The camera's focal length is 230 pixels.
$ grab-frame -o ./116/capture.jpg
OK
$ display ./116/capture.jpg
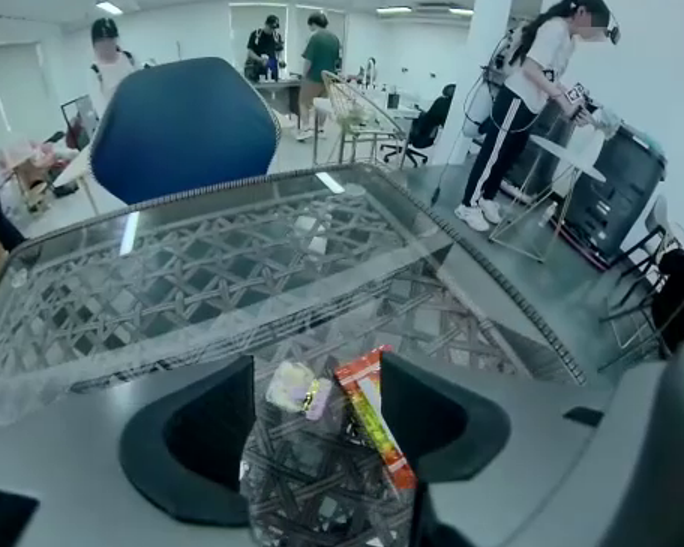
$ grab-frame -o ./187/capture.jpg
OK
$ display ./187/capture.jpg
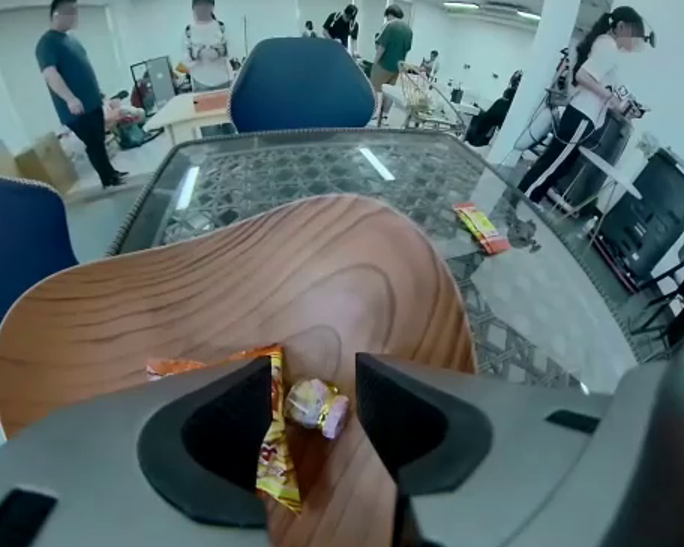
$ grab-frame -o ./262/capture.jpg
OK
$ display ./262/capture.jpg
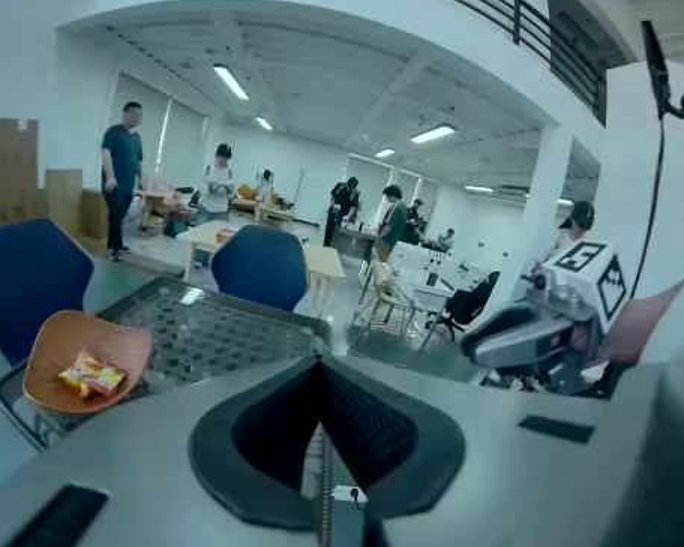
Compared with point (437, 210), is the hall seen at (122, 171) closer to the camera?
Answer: yes
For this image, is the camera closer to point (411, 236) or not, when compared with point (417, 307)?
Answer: no
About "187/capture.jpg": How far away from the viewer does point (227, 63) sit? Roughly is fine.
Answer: Depth: 121cm.
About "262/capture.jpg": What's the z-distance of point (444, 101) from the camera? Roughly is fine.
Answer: Looks like 235cm.
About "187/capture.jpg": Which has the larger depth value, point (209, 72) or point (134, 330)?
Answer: Point (209, 72) is more distant.
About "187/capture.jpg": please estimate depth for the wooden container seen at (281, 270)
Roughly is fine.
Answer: 13cm or so.
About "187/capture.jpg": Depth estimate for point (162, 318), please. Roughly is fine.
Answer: It's 12cm away.
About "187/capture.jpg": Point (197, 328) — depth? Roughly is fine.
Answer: Looks like 13cm.
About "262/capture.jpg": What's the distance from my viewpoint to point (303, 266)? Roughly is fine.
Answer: 100cm, roughly.
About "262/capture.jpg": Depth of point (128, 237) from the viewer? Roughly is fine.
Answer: 254cm, roughly.
